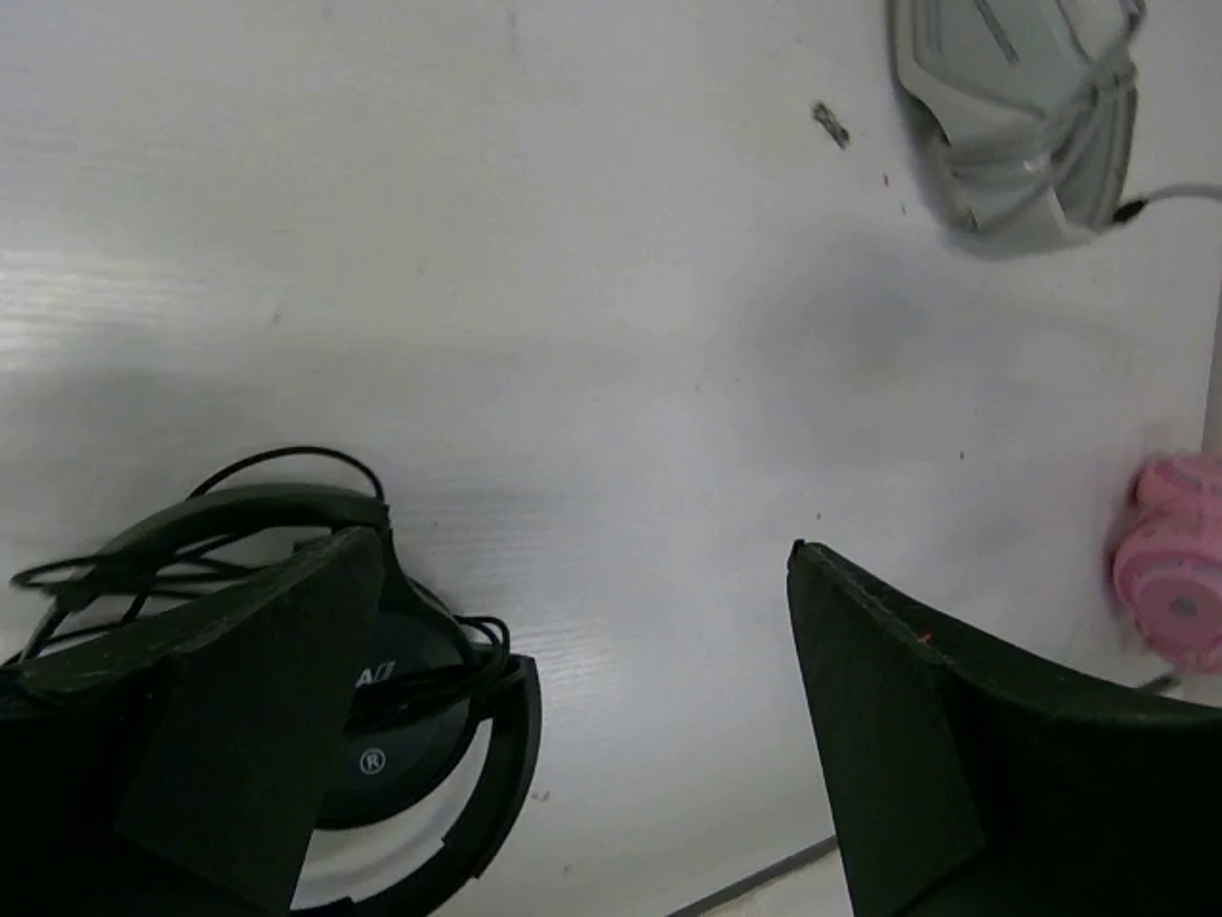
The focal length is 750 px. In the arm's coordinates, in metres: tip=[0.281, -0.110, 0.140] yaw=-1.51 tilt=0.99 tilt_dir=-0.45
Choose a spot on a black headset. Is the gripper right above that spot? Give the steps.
Black headset: pixel (430, 682)
Spot straight below the gripper: (368, 492)
Offset right in the image ≈ -0.004 m
Offset up in the image ≈ -0.047 m
Image right, in the arm's axes = (cos(yaw), sin(yaw)) = (cos(-1.51), sin(-1.51)) = (0.061, -0.998)
Image up, in the arm's axes = (-sin(yaw), cos(yaw)) = (0.998, 0.061)
Move = offset right × image right + offset up × image up = -0.004 × (0.061, -0.998) + (-0.047) × (0.998, 0.061) = (-0.047, 0.001) m
New position = tip + move = (0.281, -0.110) + (-0.047, 0.001) = (0.234, -0.109) m
Length of the move = √((-0.047)² + 0.001²) = 0.047 m
Lined up (within 0.02 m)? 0.047 ≥ 0.02, so no
